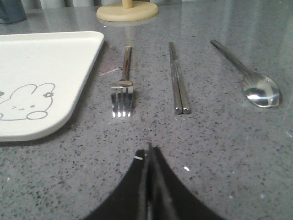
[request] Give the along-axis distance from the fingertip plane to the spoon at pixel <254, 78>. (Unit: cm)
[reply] Roughly 14.5 cm.
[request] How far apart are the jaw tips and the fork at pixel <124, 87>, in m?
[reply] Roughly 0.135 m.
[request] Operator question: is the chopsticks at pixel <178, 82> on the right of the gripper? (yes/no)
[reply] Yes.
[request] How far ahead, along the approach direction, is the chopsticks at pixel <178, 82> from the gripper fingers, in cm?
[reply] Roughly 16.0 cm.
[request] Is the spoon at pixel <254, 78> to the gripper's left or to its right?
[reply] Right.
